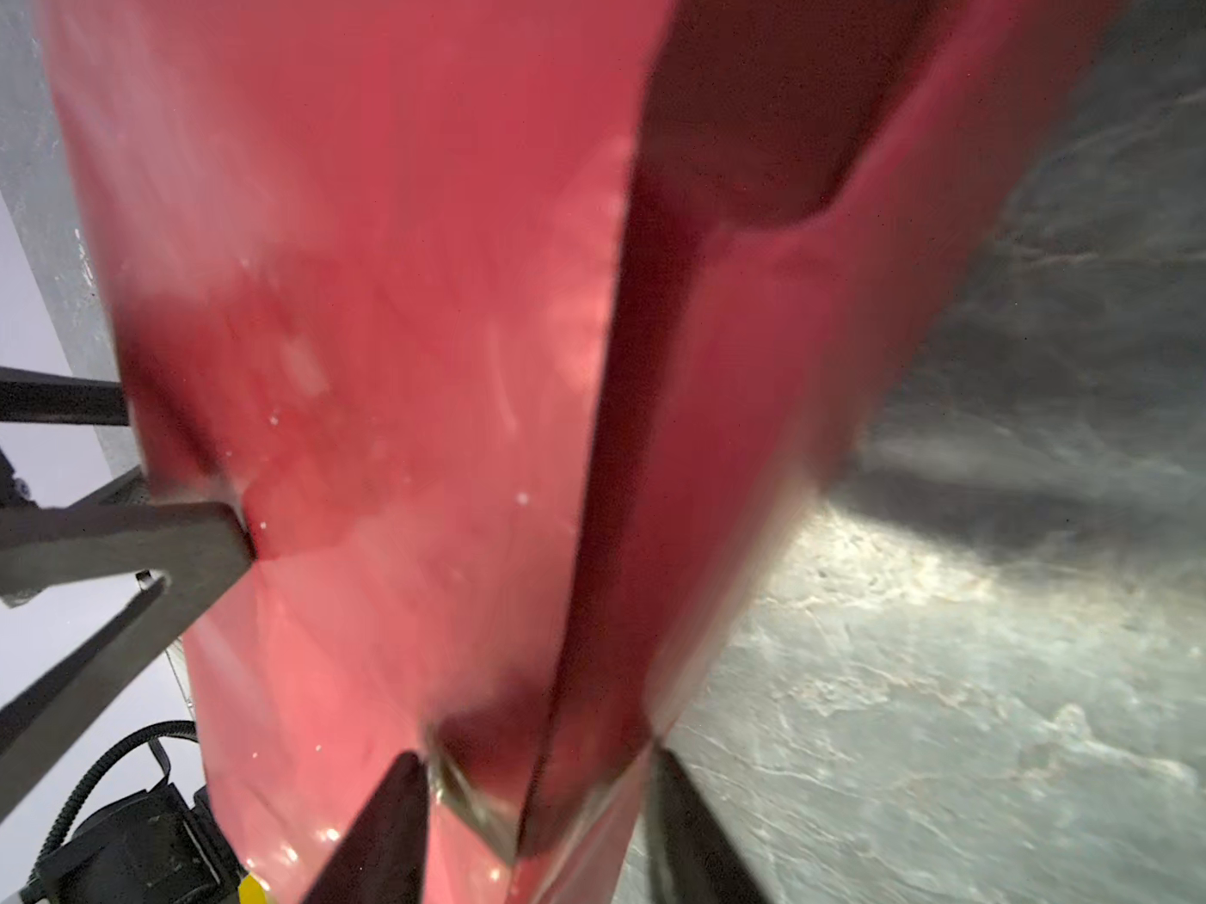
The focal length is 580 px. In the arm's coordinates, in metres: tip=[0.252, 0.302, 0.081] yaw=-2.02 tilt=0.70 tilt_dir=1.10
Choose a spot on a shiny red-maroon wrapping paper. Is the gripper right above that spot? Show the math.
Shiny red-maroon wrapping paper: pixel (535, 232)
Spot straight below the gripper: (529, 783)
Gap right in the image ≈ 0.007 m
Gap up in the image ≈ 0.081 m
Image right, in the arm's axes = (cos(yaw), sin(yaw)) = (cos(-2.02), sin(-2.02)) = (-0.434, -0.901)
Image up, in the arm's axes = (-sin(yaw), cos(yaw)) = (0.901, -0.434)
Move = gap right × image right + gap up × image up = 0.007 × (-0.434, -0.901) + 0.081 × (0.901, -0.434) = (0.070, -0.041) m
Goal = tip + move = (0.252, 0.302) + (0.070, -0.041) = (0.322, 0.261) m
Distance to move = √(0.070² + (-0.041)²) = 0.081 m
Lined up (within 0.02 m)? 0.081 ≥ 0.02, so no
